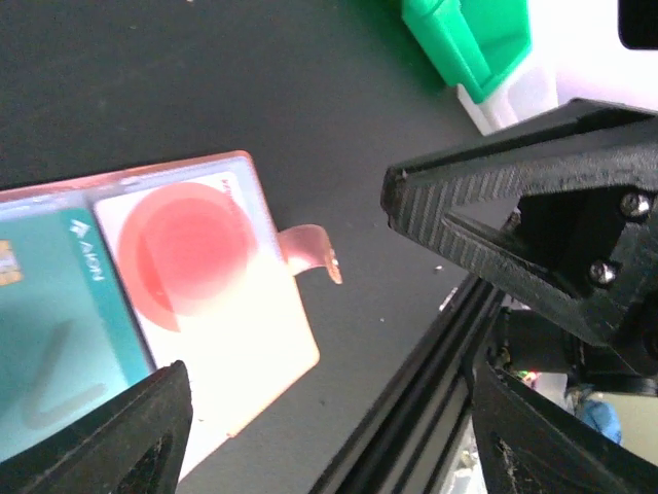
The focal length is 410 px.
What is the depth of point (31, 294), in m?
0.103
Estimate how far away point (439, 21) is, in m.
0.300
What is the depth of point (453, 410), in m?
0.316
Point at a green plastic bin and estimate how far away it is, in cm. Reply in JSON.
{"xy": [460, 41], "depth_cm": 32.6}
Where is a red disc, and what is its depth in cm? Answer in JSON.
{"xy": [186, 242], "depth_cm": 14.1}
